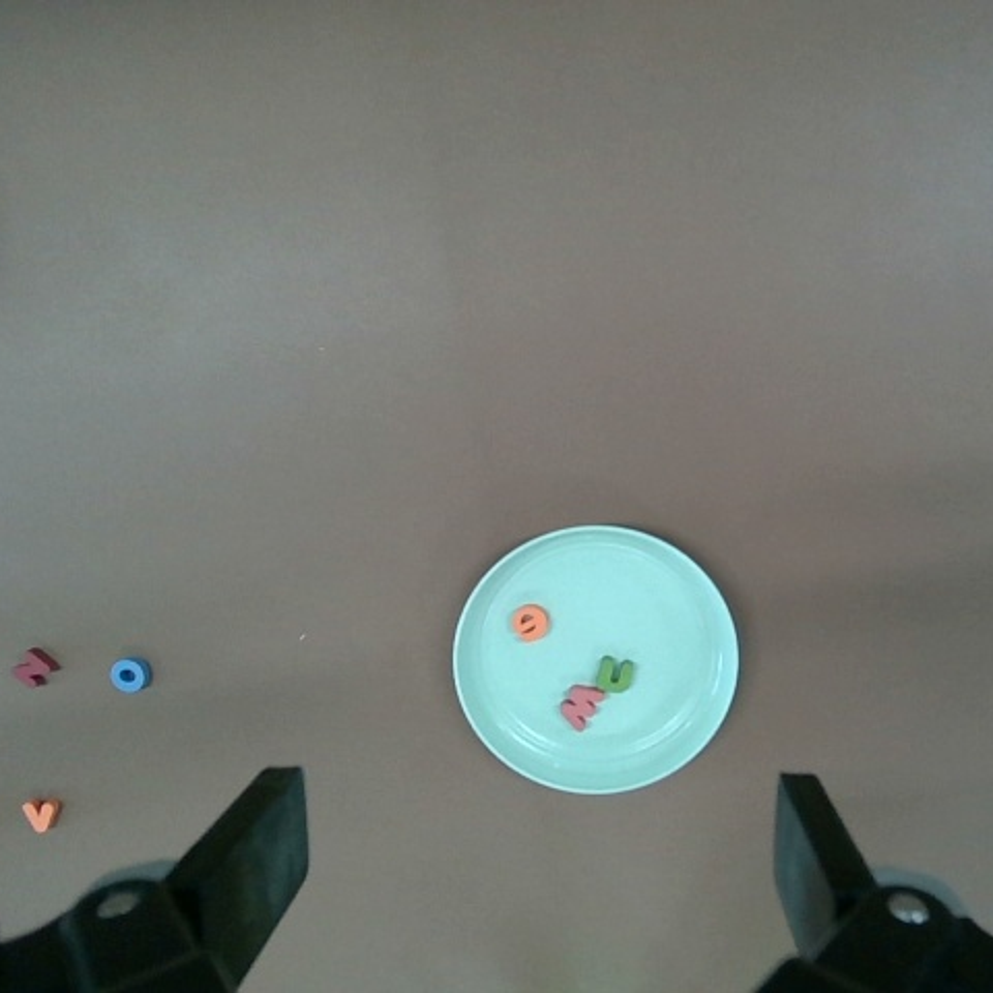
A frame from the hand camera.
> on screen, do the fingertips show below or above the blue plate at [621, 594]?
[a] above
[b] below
[b] below
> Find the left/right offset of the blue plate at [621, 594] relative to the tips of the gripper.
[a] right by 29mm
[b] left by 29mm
[a] right by 29mm
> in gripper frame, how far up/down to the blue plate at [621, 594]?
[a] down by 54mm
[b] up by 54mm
[a] down by 54mm
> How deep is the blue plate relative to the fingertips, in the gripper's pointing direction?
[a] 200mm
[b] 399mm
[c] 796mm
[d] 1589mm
[b] 399mm
